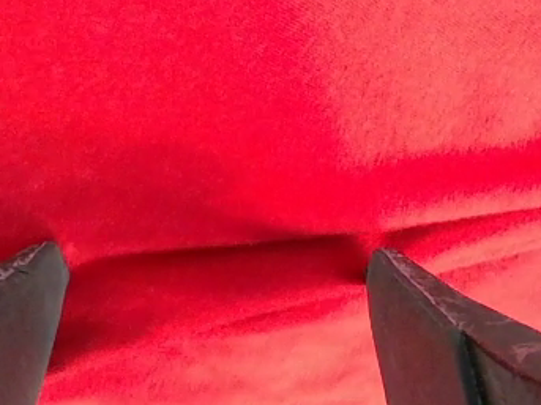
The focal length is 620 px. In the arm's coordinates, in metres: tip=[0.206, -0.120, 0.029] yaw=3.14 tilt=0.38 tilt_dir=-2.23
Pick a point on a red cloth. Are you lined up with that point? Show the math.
Red cloth: pixel (226, 51)
Spot straight below the gripper: (206, 241)
Offset right in the image ~ 0.006 m
Offset up in the image ~ 0.048 m
Image right, in the arm's axes = (cos(yaw), sin(yaw)) = (cos(3.14), sin(3.14)) = (-1.000, 0.002)
Image up, in the arm's axes = (-sin(yaw), cos(yaw)) = (-0.002, -1.000)
Move = offset right * image right + offset up * image up = 0.006 * (-1.000, 0.002) + 0.048 * (-0.002, -1.000) = (-0.006, -0.048) m
Goal = tip + move = (0.206, -0.120) + (-0.006, -0.048) = (0.200, -0.168) m
Length of the move = sqrt((-0.006)**2 + (-0.048)**2) = 0.048 m
Lined up (within 0.02 m)? 0.048 >= 0.02, so no
